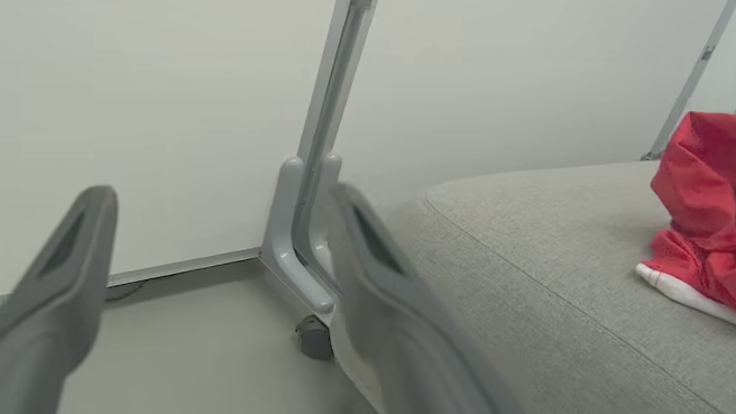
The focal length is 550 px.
Please compute the straight-line distance between the surface at [457, 173] and the surface at [686, 21]. [m]
0.646 metres
what depth is the surface at [256, 300] at
[m]
0.893 metres
camera to the surface at [686, 21] distance pls
[m]
1.326 metres
Tell me the distance from the viewpoint to the surface at [219, 296]. [m]
0.868 metres
How far away does the surface at [457, 173] sit from the point where this was shot in m?
1.129 metres
Please determine how far apart the surface at [404, 155] and the surface at [219, 296] are. [m]
0.404 metres
Which of these is closer to the viewer: the surface at [487, 286] or the surface at [404, 155]?
The surface at [487, 286]
How far does the camera sit from the surface at [290, 31] in m?
0.708 metres
